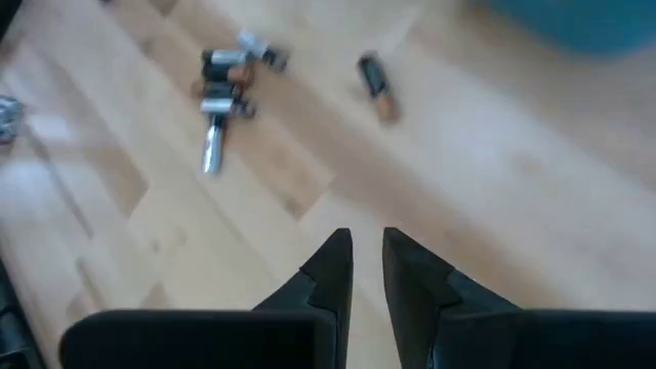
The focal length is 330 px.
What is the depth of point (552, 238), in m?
0.184
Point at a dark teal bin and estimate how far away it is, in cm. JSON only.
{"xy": [605, 27], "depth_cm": 18.3}
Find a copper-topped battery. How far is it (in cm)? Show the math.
Location: (370, 67)
Endpoints: (364, 55), (392, 120)
Size in pixels = √((392 − 364)² + (120 − 55)²) = 71 px
Real size ≈ 5.1 cm
Depth = focal length × real size ÷ size in pixels = 330 × 5.1 ÷ 71 = 23.7 cm
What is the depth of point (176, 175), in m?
0.308
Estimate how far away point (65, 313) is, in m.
0.352
